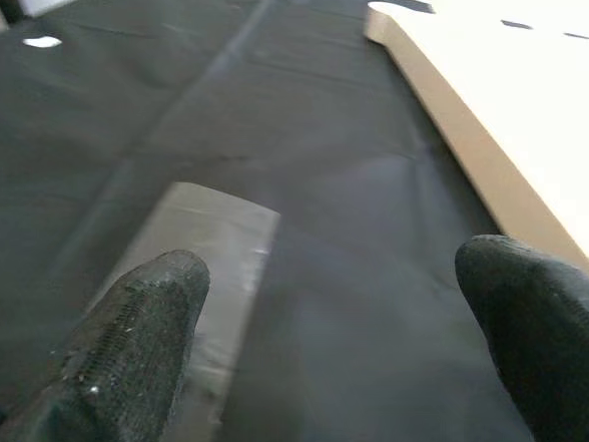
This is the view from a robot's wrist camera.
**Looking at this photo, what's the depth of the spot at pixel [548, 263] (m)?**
0.07 m.

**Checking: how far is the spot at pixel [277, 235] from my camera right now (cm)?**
Looks like 20 cm.

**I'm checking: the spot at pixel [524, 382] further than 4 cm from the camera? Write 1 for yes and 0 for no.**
1

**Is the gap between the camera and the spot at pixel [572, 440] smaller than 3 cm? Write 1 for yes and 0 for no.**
0

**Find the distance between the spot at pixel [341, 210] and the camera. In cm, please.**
It's 22 cm away.

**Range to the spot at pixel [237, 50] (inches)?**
I'd say 15 in.

